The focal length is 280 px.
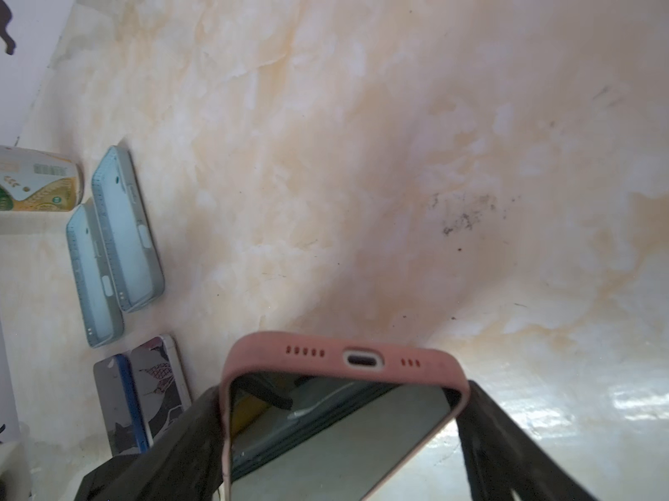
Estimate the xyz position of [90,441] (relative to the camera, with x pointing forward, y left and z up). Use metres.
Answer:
(0.384, 0.318, -0.234)

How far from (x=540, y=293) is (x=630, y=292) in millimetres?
28

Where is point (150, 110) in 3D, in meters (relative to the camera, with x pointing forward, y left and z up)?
(0.262, 0.172, 0.124)

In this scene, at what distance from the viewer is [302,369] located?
0.078 metres

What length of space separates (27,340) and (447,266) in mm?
701

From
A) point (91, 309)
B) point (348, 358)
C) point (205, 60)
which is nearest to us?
point (348, 358)

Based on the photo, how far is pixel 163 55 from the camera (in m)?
0.245

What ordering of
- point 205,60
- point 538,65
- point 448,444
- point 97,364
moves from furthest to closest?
1. point 97,364
2. point 205,60
3. point 448,444
4. point 538,65

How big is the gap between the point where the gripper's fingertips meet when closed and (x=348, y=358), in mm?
23

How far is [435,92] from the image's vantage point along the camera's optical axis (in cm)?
13.4

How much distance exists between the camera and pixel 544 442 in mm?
123

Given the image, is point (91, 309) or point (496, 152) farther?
point (91, 309)

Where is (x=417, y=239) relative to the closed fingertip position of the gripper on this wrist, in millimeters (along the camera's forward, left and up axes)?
(48, -42, 52)

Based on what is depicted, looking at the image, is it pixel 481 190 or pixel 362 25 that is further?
pixel 362 25

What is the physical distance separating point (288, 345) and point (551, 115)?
0.434 feet

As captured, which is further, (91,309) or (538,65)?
(91,309)

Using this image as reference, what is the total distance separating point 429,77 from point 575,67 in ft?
0.190

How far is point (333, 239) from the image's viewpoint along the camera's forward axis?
17.0cm

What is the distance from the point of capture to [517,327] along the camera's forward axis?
0.125 meters

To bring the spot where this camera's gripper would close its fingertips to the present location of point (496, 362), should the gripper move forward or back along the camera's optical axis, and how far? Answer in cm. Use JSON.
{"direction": "forward", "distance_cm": 3.4}

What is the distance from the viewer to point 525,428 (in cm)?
12.6

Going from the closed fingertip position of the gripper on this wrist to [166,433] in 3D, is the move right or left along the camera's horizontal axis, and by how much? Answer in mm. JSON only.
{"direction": "left", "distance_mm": 44}

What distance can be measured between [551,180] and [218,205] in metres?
0.211

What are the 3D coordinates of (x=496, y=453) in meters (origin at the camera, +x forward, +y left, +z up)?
(0.072, -0.041, -0.048)

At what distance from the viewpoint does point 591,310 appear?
11.1cm

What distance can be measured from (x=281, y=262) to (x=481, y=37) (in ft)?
0.521

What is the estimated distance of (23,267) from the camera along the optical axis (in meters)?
0.489
